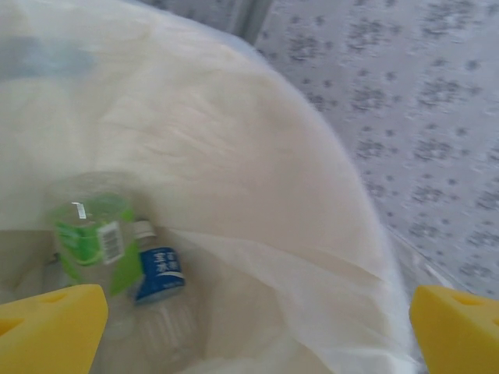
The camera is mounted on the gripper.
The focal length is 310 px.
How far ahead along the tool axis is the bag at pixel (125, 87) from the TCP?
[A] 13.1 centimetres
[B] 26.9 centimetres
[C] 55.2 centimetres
[A]
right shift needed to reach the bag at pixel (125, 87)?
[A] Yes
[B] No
[B]
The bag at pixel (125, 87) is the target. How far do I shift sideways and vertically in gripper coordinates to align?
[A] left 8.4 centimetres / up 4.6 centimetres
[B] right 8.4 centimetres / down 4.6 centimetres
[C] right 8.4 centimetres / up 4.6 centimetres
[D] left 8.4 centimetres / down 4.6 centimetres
[A]
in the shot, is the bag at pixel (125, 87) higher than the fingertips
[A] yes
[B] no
[A]
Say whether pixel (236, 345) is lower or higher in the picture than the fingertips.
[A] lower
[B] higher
[A]
